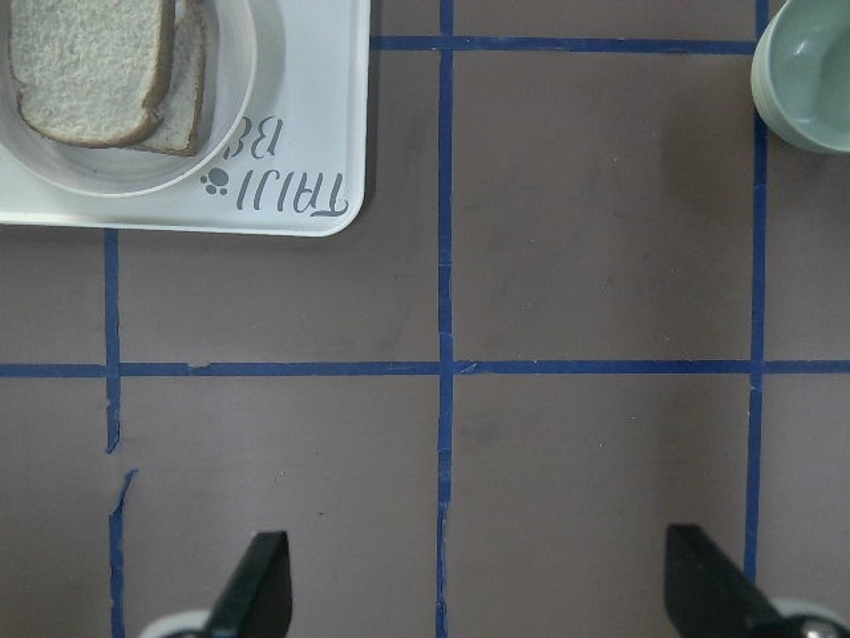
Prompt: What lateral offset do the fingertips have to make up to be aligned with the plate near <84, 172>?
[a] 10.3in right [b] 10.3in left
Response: b

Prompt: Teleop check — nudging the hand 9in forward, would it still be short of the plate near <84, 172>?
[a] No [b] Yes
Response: b

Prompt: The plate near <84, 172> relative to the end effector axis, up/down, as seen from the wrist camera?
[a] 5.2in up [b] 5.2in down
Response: a

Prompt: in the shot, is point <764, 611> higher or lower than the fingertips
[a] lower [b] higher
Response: a

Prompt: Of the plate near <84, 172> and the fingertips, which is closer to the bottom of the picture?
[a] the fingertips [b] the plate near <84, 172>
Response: a

